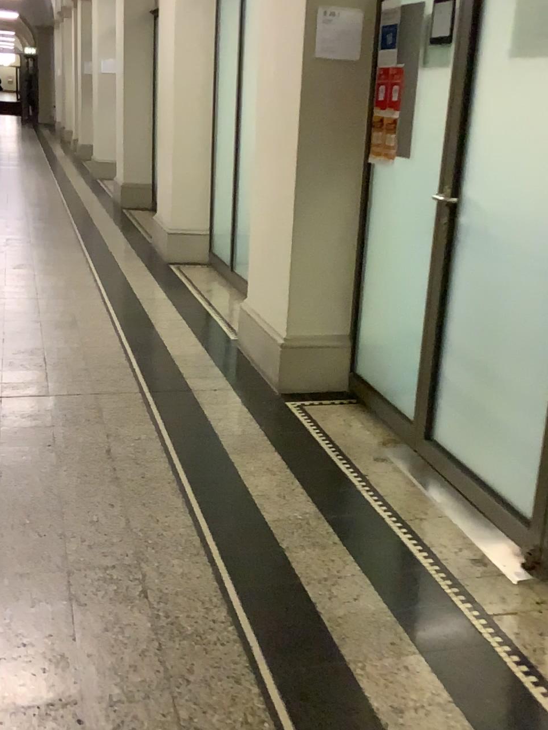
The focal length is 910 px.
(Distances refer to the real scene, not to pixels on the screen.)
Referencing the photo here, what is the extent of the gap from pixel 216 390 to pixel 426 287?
123 cm

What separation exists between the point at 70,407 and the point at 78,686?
1.95 m

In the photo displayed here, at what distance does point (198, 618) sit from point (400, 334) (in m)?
2.05

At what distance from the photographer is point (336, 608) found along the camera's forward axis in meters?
2.50

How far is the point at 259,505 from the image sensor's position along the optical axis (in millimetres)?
3106

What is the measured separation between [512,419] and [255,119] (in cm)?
231

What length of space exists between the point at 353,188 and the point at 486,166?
3.38 ft

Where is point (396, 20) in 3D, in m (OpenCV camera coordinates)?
(0.52, -1.45, 3.81)

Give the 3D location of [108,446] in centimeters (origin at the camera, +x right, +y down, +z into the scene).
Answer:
(-63, 31, 354)

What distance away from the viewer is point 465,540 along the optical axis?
9.60 feet

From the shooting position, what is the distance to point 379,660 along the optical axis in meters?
2.27

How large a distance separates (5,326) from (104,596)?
9.47 feet

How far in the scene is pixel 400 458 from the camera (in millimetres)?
3564

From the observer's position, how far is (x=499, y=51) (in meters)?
3.08

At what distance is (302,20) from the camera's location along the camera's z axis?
4058 mm

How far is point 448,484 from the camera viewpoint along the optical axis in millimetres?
3323

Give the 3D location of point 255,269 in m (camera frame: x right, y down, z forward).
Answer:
(-0.10, -0.50, 4.79)

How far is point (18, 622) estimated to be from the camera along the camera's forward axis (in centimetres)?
236
